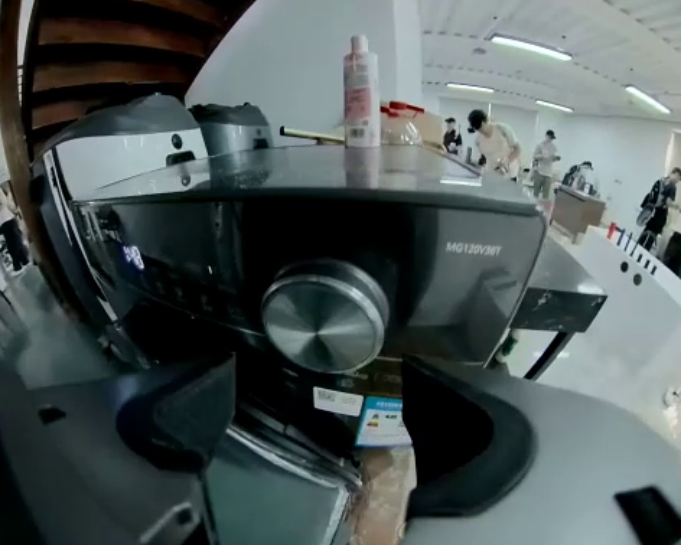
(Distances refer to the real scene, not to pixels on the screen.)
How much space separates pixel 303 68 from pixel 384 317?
1.672 m

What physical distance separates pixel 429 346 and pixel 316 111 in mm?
1598

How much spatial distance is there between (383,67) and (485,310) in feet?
5.272

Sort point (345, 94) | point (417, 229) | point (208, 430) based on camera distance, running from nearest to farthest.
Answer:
point (208, 430) < point (417, 229) < point (345, 94)

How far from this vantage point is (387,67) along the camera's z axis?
102.9cm

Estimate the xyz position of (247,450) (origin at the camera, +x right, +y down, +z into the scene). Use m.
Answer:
(-0.091, 0.193, 0.187)

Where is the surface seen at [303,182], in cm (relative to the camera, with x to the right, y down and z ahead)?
(-1.8, -4.5, 10.1)

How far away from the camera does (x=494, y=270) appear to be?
91mm

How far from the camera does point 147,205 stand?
4.49 inches

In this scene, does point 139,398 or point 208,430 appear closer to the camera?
point 139,398

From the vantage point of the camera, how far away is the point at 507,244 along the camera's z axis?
0.085 metres

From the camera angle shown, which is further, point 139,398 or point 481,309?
point 481,309

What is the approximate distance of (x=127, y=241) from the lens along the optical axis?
13.6 cm

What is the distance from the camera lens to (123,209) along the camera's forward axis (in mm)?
123

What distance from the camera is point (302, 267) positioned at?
0.330 ft

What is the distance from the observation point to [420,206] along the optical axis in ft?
0.282

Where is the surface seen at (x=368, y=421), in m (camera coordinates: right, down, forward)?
(0.027, 0.129, 0.174)

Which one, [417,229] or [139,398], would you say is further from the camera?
[417,229]

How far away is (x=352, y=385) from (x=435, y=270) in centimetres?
10.1

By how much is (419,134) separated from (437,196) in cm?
88.8

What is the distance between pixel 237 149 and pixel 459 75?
5.274m

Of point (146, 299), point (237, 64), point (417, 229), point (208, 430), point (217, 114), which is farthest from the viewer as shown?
point (237, 64)

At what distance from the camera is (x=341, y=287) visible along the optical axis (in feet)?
0.304
